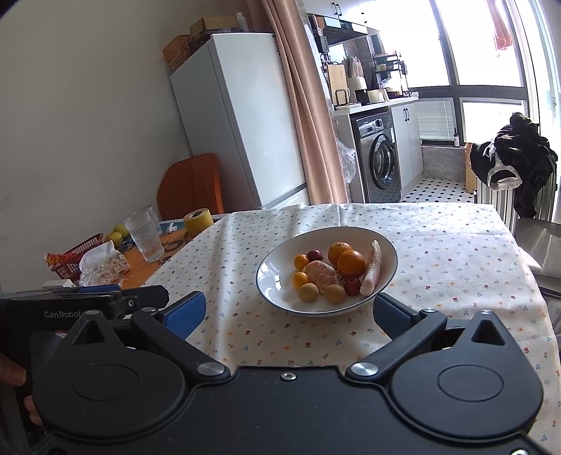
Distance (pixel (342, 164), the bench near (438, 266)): 121.0 cm
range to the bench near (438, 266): 34.5 cm
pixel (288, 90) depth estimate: 121.5 cm
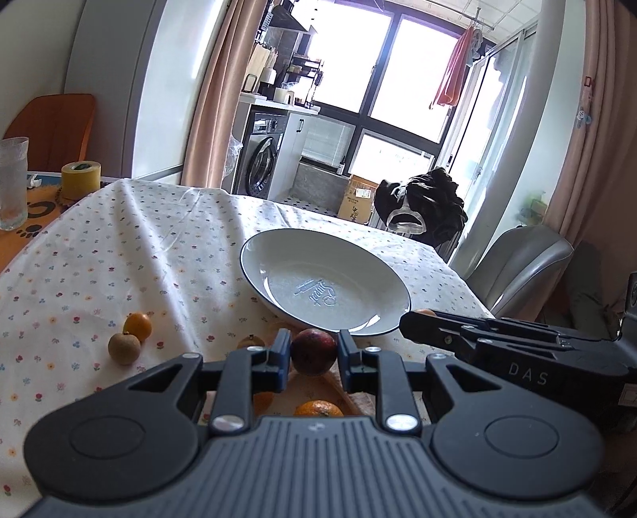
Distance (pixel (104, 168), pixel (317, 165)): 230.4 cm
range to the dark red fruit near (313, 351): 12.6 cm
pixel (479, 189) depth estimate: 139.5 cm
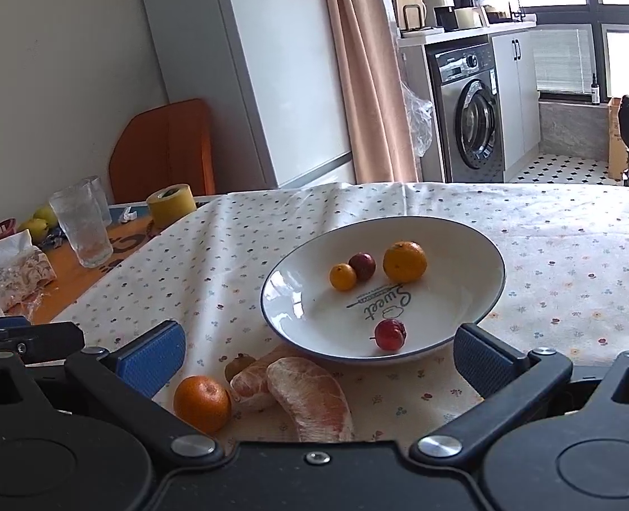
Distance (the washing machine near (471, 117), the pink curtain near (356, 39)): 85.7 cm
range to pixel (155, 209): 66.8 cm
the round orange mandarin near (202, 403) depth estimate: 27.0 cm
